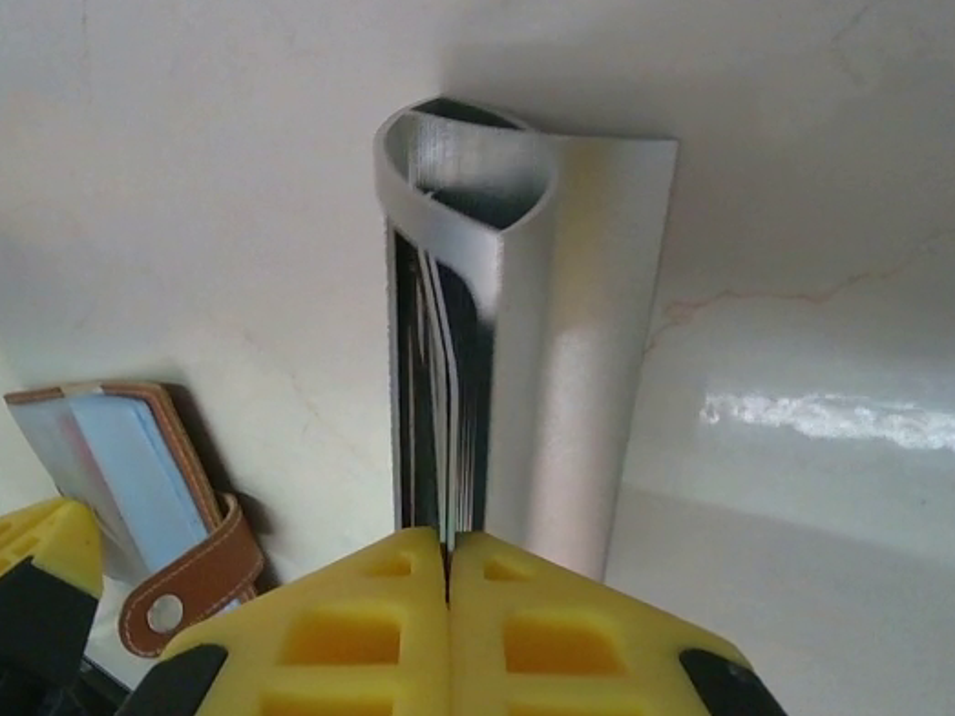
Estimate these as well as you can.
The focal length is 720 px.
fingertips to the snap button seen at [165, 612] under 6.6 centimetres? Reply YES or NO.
NO
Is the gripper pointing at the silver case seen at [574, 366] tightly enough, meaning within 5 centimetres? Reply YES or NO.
YES
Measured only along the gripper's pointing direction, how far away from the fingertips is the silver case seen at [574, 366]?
Close to 3.8 centimetres.
